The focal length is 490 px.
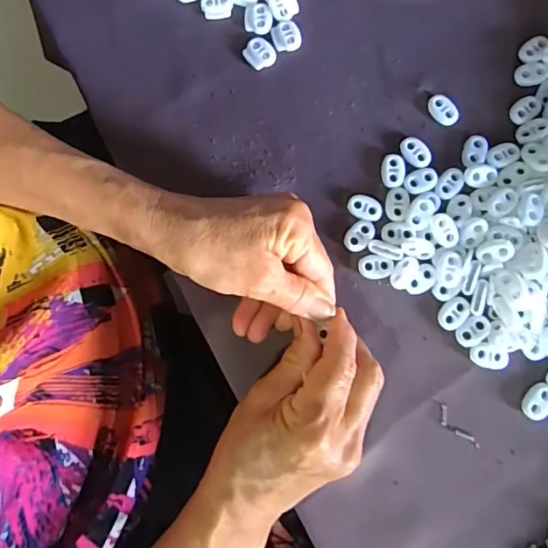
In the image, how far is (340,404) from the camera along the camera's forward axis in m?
0.266

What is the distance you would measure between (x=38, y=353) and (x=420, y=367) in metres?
0.220

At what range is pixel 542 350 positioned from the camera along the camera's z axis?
304mm

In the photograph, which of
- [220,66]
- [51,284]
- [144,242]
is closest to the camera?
[144,242]

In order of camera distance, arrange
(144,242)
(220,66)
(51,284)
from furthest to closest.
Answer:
(220,66)
(51,284)
(144,242)

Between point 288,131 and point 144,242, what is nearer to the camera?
point 144,242

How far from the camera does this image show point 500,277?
11.88 inches

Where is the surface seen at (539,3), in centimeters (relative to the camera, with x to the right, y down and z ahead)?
(18.9, -19.2, 31.5)

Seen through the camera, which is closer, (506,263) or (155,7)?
(506,263)

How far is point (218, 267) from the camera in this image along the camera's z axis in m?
0.257

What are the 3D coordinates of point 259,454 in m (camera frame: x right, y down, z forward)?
(-0.006, 0.088, 0.269)

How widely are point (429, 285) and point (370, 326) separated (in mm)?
45

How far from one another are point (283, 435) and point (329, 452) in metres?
0.024

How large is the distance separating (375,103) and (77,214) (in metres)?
0.200

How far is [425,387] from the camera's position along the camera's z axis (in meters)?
0.315

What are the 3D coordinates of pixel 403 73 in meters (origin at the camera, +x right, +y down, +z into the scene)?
(0.089, -0.139, 0.318)

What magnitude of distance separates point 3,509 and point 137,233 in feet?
0.492

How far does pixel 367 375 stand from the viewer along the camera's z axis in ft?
0.919

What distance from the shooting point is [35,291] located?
0.963 ft

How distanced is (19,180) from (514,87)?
0.314 m

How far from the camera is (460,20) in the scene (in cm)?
31.8

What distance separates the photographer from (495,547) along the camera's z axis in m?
0.314

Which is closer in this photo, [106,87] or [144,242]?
[144,242]
